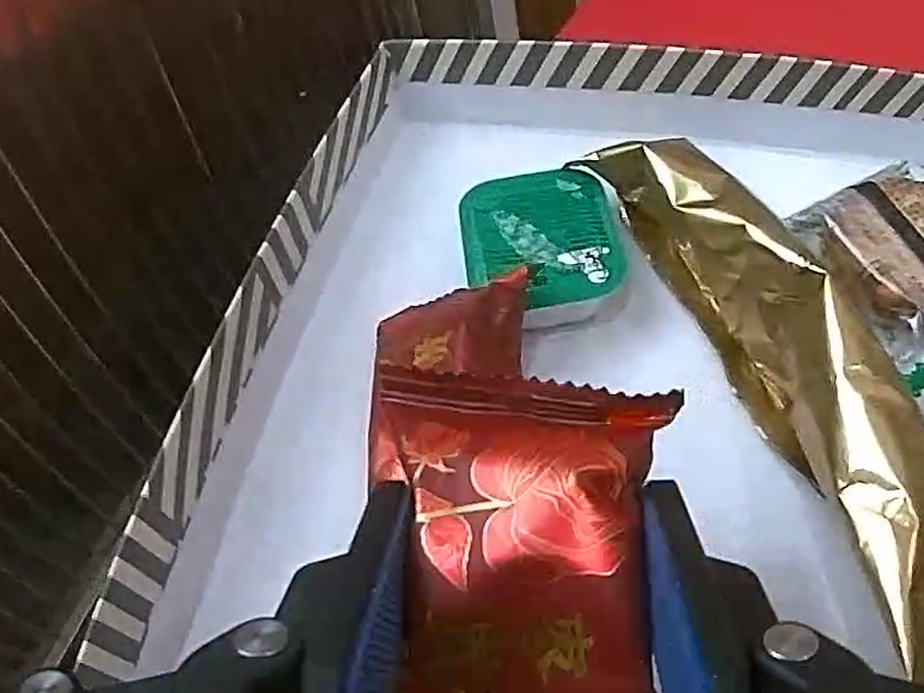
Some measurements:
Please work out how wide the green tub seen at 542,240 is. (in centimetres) Best guess: 5 centimetres.
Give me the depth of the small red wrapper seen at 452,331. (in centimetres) I'd say 17 centimetres.
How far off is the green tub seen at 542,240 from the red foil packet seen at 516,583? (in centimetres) About 12 centimetres apart.
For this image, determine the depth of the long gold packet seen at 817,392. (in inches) Looks like 6 inches.
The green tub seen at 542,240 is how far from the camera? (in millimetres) It's roughly 202 millimetres from the lens.
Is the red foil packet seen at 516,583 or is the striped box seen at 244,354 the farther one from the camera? I'd go with the striped box.
